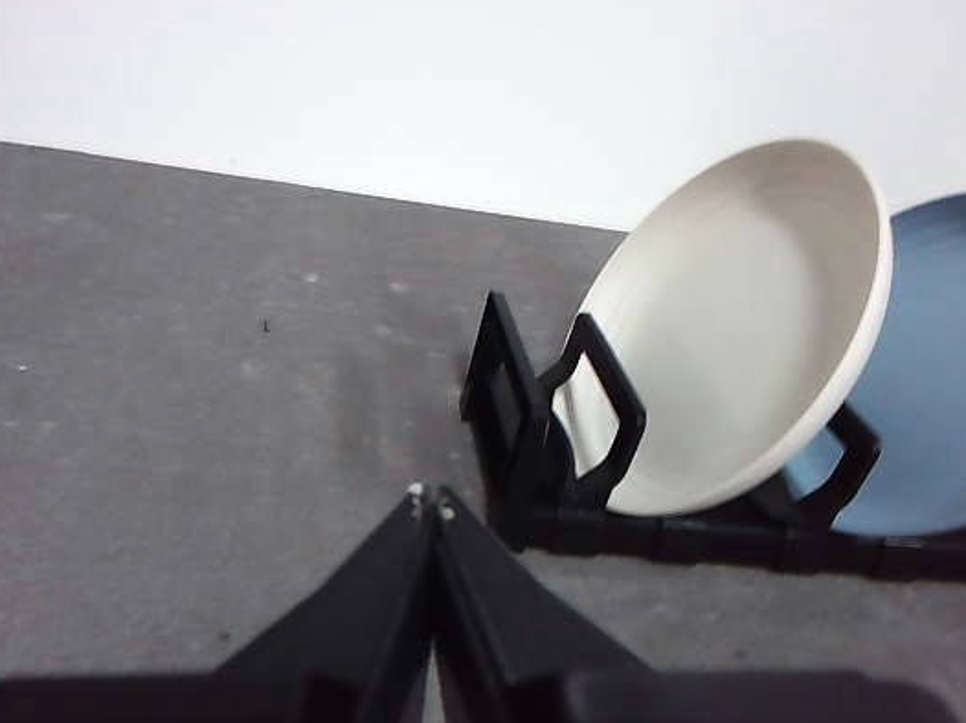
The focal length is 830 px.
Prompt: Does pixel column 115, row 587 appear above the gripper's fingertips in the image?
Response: no

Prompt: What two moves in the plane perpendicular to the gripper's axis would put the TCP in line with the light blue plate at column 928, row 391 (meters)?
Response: right by 0.260 meters, then down by 0.104 meters

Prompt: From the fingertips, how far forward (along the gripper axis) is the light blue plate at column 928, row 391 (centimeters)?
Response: 28.9 centimeters

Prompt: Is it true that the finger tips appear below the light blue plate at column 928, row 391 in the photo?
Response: yes

